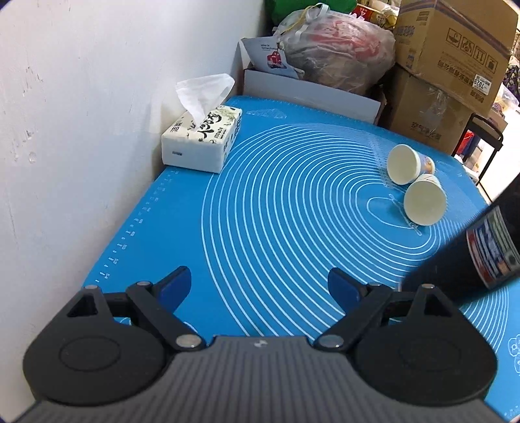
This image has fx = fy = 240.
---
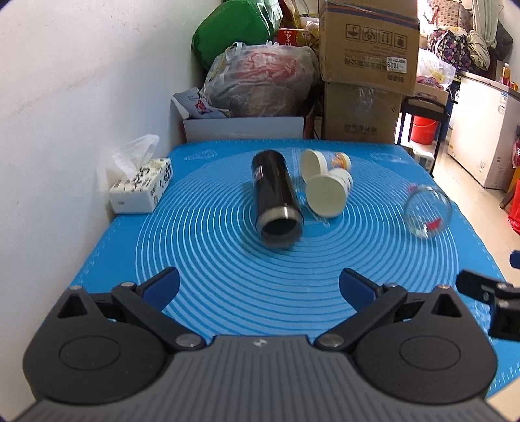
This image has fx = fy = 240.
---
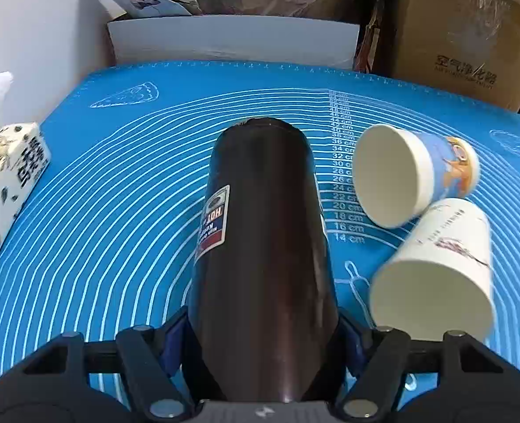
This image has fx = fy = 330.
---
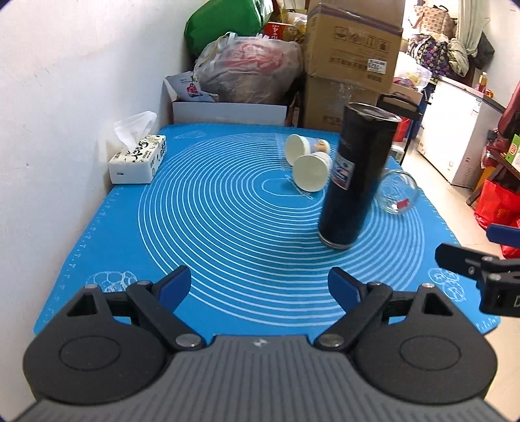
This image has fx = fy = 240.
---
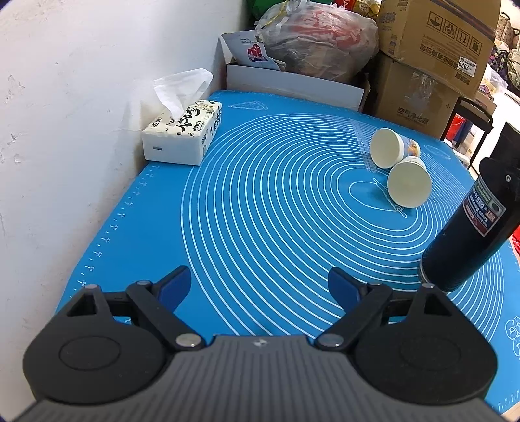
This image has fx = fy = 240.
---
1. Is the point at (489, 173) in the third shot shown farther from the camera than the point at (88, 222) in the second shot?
no
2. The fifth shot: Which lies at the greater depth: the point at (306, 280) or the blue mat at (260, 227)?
the blue mat at (260, 227)
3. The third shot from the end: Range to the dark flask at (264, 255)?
12.0 cm
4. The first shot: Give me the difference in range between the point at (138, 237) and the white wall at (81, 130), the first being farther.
7.0 cm
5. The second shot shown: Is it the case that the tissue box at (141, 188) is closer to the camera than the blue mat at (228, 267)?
no
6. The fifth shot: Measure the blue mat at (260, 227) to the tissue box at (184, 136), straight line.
15.9 cm
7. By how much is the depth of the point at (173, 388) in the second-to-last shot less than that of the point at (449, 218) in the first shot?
30.1 cm
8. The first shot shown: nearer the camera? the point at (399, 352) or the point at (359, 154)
the point at (399, 352)
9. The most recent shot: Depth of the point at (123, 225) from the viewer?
25.1 cm
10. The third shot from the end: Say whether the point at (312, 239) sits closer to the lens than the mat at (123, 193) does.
yes
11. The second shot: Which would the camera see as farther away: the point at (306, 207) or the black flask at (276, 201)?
the point at (306, 207)
